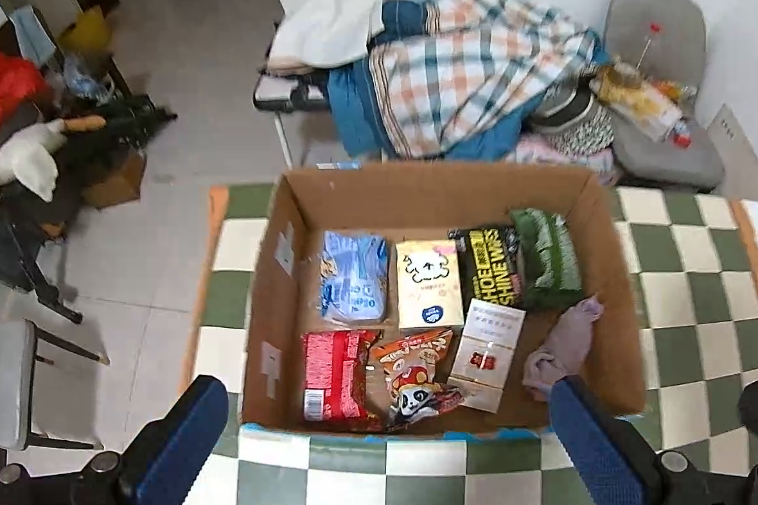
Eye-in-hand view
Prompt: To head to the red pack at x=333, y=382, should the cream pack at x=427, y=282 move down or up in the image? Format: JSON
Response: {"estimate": "down"}

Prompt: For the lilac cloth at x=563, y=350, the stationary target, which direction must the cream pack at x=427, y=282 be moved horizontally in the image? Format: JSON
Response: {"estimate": "right"}

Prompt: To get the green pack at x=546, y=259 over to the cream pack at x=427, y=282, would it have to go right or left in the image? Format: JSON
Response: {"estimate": "left"}

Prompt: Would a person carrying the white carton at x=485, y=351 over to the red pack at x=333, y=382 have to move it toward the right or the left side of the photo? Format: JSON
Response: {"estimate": "left"}

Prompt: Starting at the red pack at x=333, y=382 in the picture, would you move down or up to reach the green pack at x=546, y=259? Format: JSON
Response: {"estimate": "up"}

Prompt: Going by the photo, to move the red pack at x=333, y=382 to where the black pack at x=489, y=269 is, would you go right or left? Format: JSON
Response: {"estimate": "right"}

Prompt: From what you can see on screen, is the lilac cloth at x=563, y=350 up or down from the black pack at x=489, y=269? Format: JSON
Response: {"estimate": "down"}

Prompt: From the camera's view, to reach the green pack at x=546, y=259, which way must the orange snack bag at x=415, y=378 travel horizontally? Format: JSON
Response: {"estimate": "right"}

